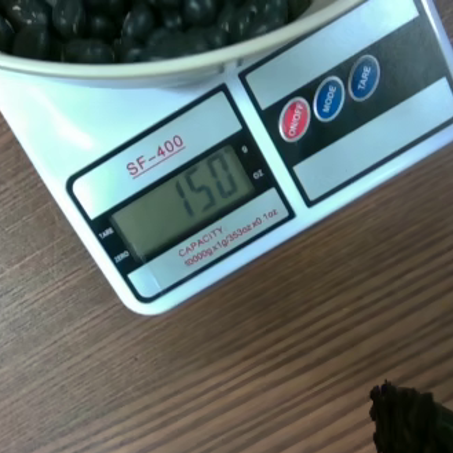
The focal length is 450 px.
Guess the length of the display at <172, 211>. Measure in inches. No need to be exact. Tell me briefly. 2in, roughly.
If I'm looking through this camera, how far away is the display at <172, 211> (inches)? No need to be exact. Tell me briefly. About 7in.
